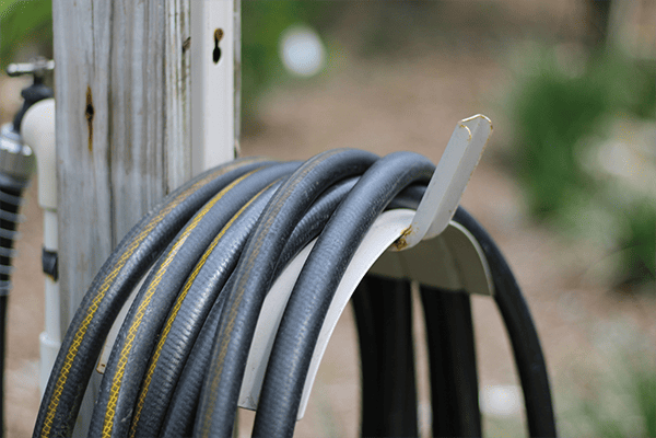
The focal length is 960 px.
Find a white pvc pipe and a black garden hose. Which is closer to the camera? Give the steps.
White pvc pipe: at (47, 202), depth ~ 63.9 cm
Black garden hose: at (326, 286), depth ~ 49.0 cm
Compare the depths: 49.0 < 63.9
Closer to the camera: black garden hose
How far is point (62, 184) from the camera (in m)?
0.610
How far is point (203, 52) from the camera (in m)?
0.586
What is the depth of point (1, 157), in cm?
68.1
